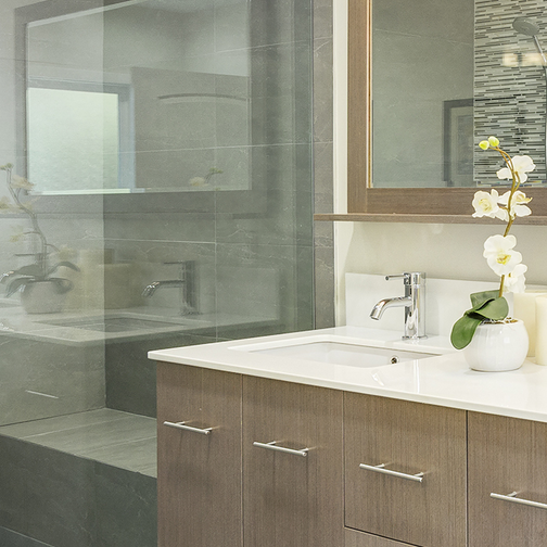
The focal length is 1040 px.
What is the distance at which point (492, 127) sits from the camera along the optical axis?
2.41 meters

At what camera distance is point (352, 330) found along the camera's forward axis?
272cm

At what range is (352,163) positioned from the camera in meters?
2.72

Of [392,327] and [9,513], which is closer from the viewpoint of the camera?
[9,513]

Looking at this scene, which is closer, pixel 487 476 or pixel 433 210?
pixel 487 476

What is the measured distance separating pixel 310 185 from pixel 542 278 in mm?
730

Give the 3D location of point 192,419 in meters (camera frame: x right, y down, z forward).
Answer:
(-0.18, 0.32, 2.29)

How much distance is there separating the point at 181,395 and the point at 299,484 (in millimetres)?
389

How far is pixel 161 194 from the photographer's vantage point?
8.23ft

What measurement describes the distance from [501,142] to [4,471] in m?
1.34

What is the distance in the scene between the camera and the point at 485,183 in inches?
96.1

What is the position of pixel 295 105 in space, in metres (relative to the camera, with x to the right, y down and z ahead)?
(0.06, -0.45, 2.79)

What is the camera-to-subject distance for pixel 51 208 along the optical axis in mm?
2290

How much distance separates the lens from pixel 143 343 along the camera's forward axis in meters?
2.51

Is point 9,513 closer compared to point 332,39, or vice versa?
point 9,513

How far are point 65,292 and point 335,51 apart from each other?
1.00 meters

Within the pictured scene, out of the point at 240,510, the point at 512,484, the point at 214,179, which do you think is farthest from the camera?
the point at 214,179

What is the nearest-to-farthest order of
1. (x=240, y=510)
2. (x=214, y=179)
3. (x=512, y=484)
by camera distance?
1. (x=512, y=484)
2. (x=240, y=510)
3. (x=214, y=179)

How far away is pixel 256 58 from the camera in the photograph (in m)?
2.70

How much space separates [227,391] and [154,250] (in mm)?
476

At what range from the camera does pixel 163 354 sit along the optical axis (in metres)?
2.33

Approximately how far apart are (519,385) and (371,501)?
13.6 inches

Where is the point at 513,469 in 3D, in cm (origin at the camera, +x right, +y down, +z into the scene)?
(39, 32, 171)
